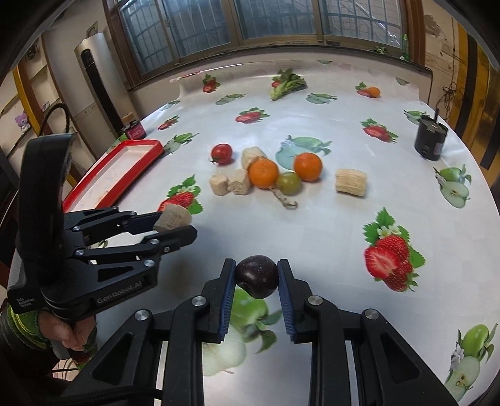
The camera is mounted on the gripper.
[request] Suppose we store range-from-camera for the tomato at [221, 154] and the dark plum-like fruit at [256, 275]. Which gets the maximum of the two ranges, the dark plum-like fruit at [256, 275] or the tomato at [221, 154]?
[reply] the tomato
[request] If depth is the z coordinate along the optical axis, pointing away from the lens, is the depth of the tomato at [221, 154] lower than that of the dark plum-like fruit at [256, 275]?
[reply] no
[request] If each object's y is its pixel distance from the top edge of the image, which is farther from zero, the dark plum-like fruit at [256, 275] or the tomato at [221, 154]?
[reply] the dark plum-like fruit
